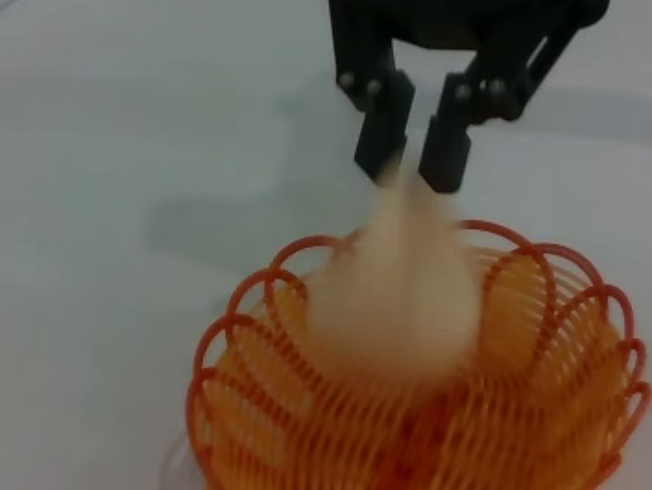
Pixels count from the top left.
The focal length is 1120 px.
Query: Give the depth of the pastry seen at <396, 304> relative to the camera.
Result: 39.0 cm
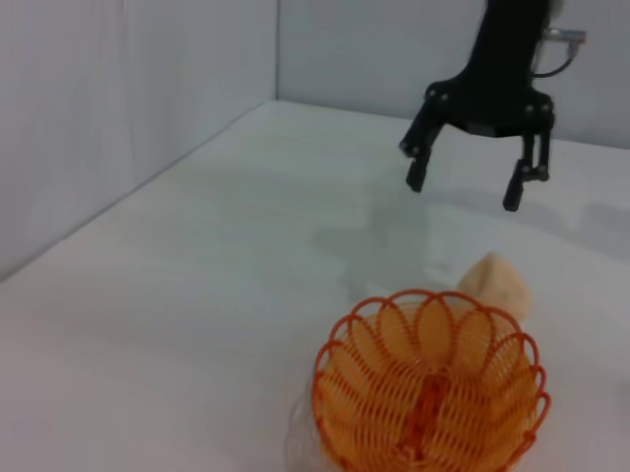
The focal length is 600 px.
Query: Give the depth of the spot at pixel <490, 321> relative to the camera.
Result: 43.6 cm
